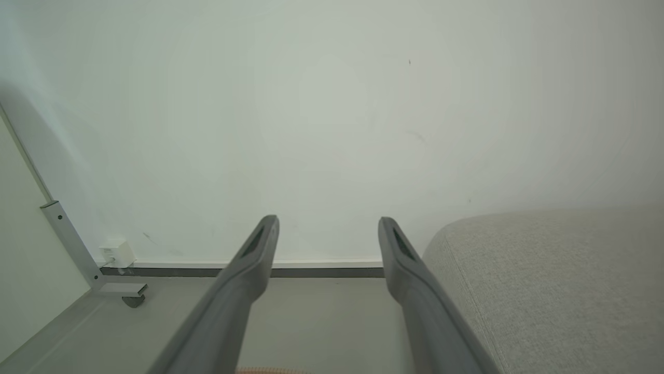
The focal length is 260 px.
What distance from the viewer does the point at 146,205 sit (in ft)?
2.656

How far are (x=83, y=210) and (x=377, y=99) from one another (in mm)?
1049

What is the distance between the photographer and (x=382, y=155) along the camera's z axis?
2.073 ft

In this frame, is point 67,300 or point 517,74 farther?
point 67,300

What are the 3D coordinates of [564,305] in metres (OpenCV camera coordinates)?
(0.236, 0.098, 0.242)

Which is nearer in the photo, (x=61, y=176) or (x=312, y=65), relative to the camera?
(x=312, y=65)

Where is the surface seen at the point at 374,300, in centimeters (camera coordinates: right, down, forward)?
(13.0, 26.9, 73.3)

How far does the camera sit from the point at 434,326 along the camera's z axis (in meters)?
0.066

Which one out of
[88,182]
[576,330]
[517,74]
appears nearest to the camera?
[576,330]

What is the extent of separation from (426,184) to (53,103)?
3.584 ft

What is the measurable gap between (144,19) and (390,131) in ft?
2.095

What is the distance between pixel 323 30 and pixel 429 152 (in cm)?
36.3

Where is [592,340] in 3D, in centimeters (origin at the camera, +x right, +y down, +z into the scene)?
(23.0, 11.6, 20.5)

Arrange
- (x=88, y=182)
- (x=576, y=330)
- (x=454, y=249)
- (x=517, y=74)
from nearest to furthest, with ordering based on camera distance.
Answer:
(x=576, y=330)
(x=454, y=249)
(x=517, y=74)
(x=88, y=182)

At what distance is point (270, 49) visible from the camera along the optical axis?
563 mm

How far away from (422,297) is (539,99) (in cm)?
67.6

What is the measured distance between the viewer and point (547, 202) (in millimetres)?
624

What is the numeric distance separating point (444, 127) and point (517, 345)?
48.1cm

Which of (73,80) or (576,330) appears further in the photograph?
(73,80)

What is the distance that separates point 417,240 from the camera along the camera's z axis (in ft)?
2.385

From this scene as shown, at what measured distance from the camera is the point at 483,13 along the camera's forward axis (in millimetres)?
476

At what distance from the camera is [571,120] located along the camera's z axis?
1.750ft

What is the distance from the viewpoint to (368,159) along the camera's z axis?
2.106ft
